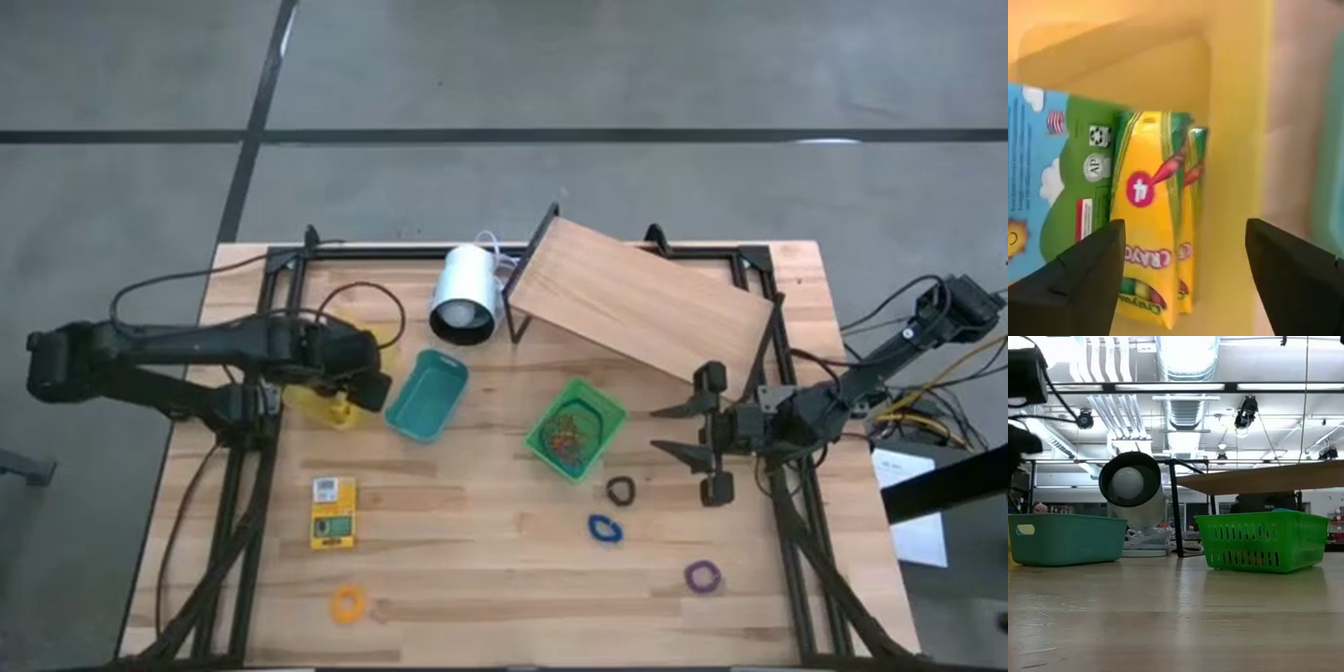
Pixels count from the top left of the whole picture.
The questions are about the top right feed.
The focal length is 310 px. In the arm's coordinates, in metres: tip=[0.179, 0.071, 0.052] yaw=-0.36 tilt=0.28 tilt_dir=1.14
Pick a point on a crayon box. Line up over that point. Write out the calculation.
Crayon box: pixel (1156, 216)
Spot straight below the gripper: (1182, 217)
Offset right in the picture ≈ -0.011 m
Offset up in the picture ≈ 0.001 m
Picture right, in the arm's axes = (cos(yaw), sin(yaw)) = (cos(-0.36), sin(-0.36)) = (0.936, -0.352)
Picture up, in the arm's axes = (-sin(yaw), cos(yaw)) = (0.352, 0.936)
Move = offset right × picture right + offset up × picture up = -0.011 × (0.936, -0.352) + 0.001 × (0.352, 0.936) = (-0.010, 0.005) m
Target = tip + move = (0.179, 0.071) + (-0.010, 0.005) = (0.169, 0.076) m
Distance to move = √((-0.010)² + 0.005²) = 0.011 m
Lined up already (within 0.02 m)? 0.011 < 0.02, so yes
